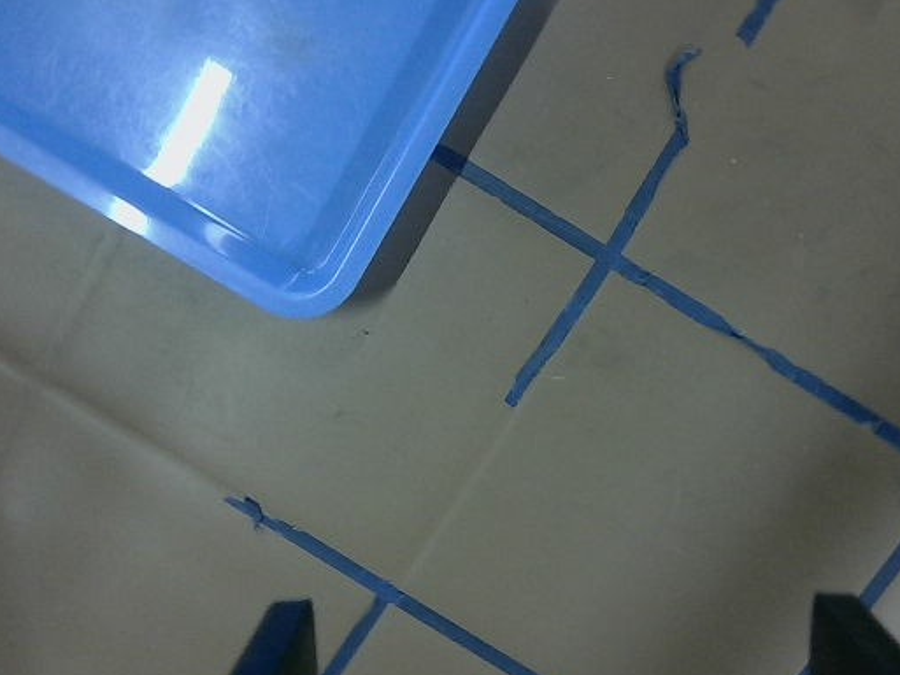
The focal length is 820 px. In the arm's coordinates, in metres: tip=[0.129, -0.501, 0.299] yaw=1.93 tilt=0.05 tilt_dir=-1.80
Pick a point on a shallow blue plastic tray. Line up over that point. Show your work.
Shallow blue plastic tray: at (239, 76)
Spot straight below the gripper: (544, 377)
Error right in the image ≈ -0.166 m
Error up in the image ≈ 0.173 m
Image right, in the arm's axes = (cos(yaw), sin(yaw)) = (cos(1.93), sin(1.93)) = (-0.352, 0.936)
Image up, in the arm's axes = (-sin(yaw), cos(yaw)) = (-0.936, -0.352)
Move = error right × image right + error up × image up = -0.166 × (-0.352, 0.936) + 0.173 × (-0.936, -0.352) = (-0.103, -0.216) m
Target = tip + move = (0.129, -0.501) + (-0.103, -0.216) = (0.026, -0.717) m
Distance to move = √((-0.103)² + (-0.216)²) = 0.239 m
Lined up to begin with (within 0.02 m)? 0.239 ≥ 0.02, so no
